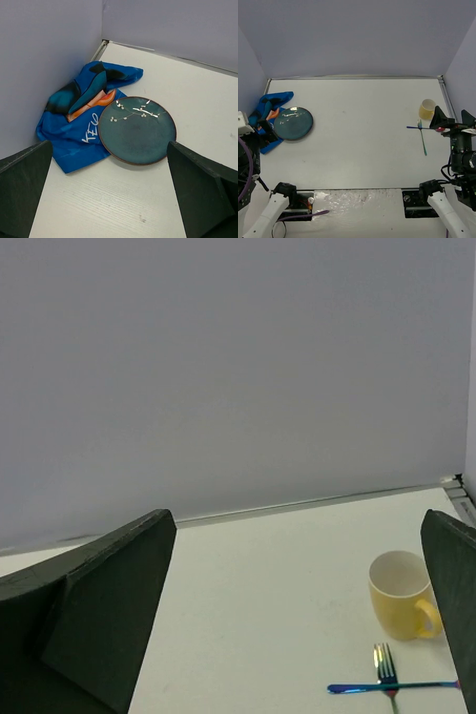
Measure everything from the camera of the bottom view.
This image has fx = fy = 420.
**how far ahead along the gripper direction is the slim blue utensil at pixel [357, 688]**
39 millimetres

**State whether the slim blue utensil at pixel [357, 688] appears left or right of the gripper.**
right

